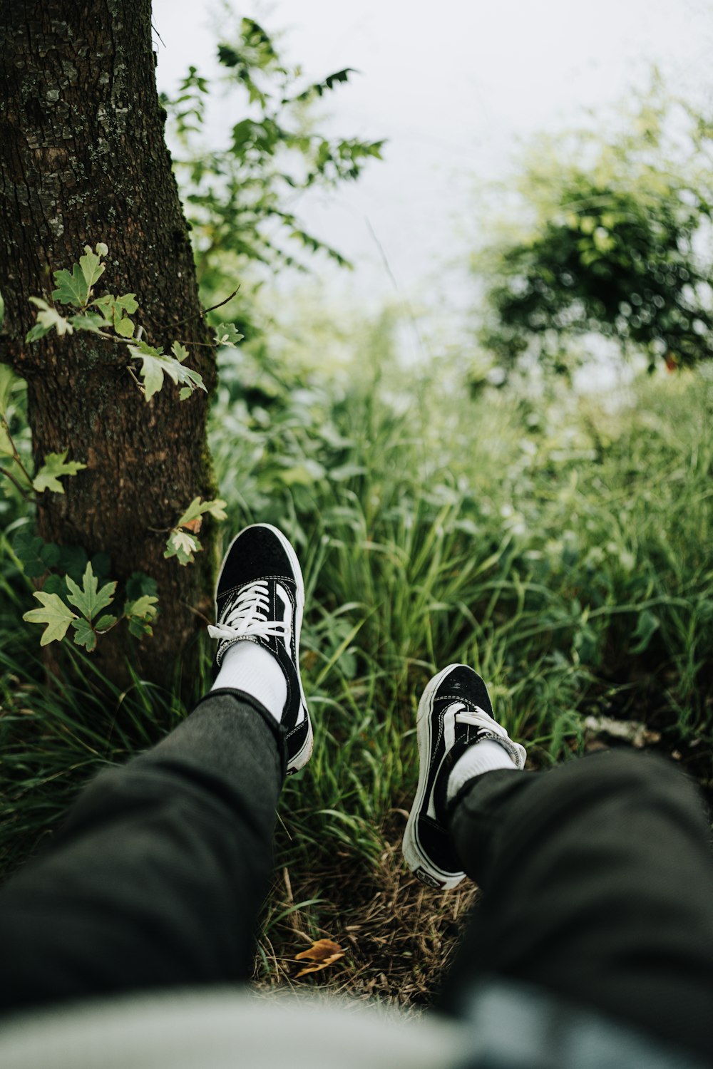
Please compute the straight-line distance between the white shoelace near (252, 617) and the white sock near (254, 675). Answer in centimeters. Reply in plain English. ~9.3 centimeters
From the camera, how far is the white shoelace near (252, 617) (centimeters)? Reply in plain English. Maybe 81.9 centimeters.
From this vantage point, how far off is the white sock near (254, 675) (centimeters)? Reply in plain English. Somewhere near 74.3 centimeters.
Say the depth of the spot at pixel (613, 772). Answer in centimeters. Reply in plain English. 52.4 centimeters or so.
Which one is less deep in the scene, the small twig near (201, 312) or the black and white sneaker near (267, 618)? Reply in plain English. The small twig, by the look of it.
Depth order question: does the spot at pixel (172, 429) come after the spot at pixel (75, 102) going away from the camera? (Y/N) Y.
The spot at pixel (699, 509) is how far from the camera (centimeters)? Reply in plain English. Close to 117.2 centimeters.
